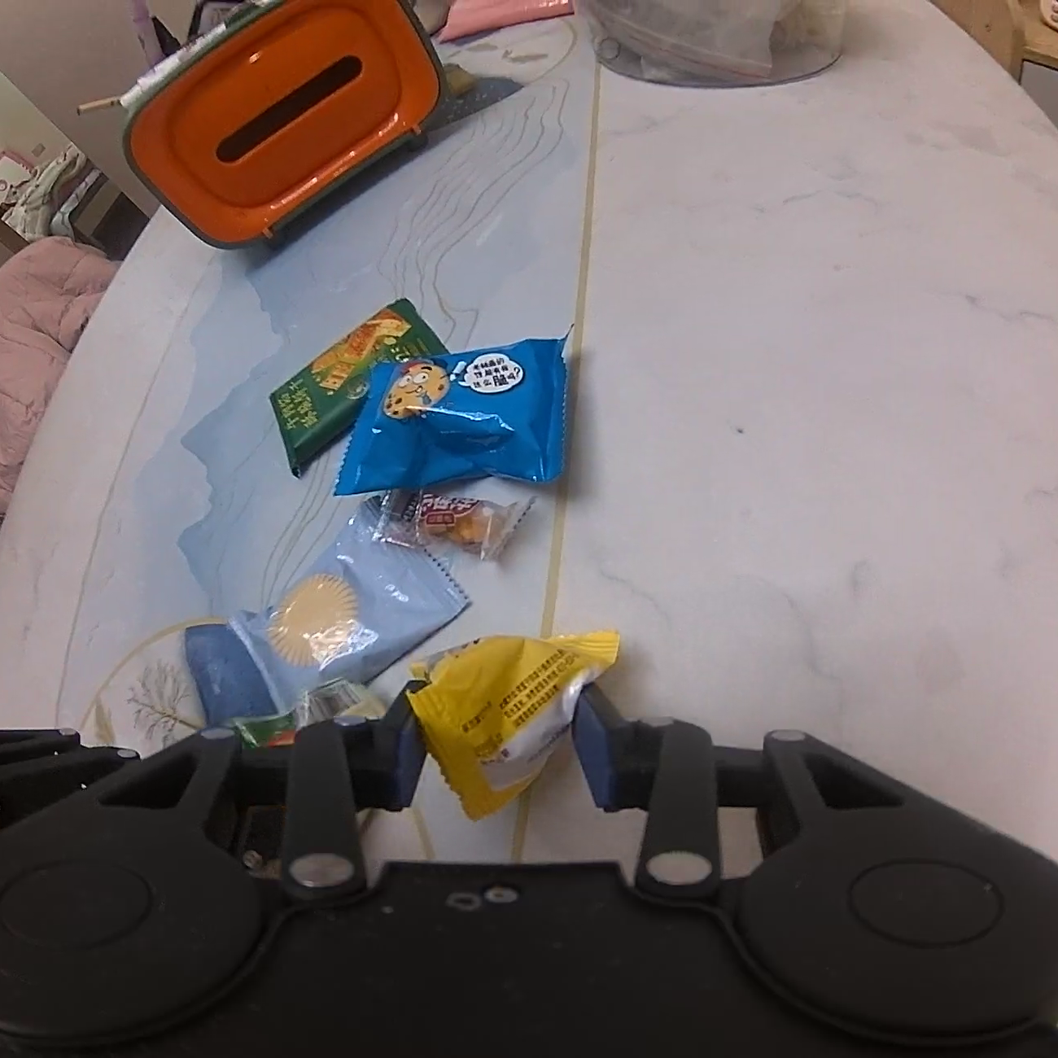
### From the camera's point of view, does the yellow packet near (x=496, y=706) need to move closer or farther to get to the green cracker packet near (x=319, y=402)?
farther

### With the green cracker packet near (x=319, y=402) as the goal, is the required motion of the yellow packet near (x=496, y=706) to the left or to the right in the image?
left

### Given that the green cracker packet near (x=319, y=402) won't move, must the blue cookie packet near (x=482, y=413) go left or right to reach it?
left

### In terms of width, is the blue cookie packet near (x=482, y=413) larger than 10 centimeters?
no

